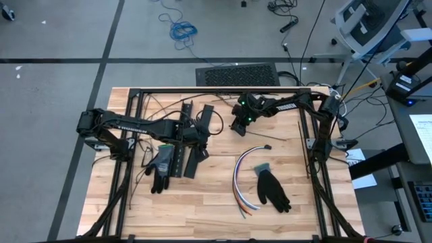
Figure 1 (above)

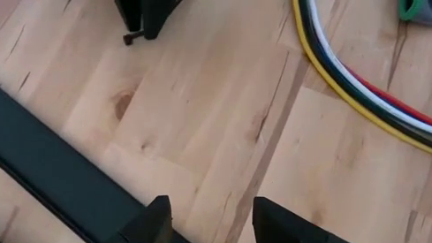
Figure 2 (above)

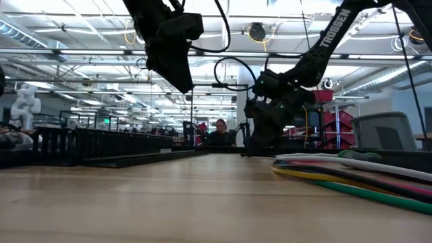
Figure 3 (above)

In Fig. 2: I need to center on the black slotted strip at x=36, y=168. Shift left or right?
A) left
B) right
A
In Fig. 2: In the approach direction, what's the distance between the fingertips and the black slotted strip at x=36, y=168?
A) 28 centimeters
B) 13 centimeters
B
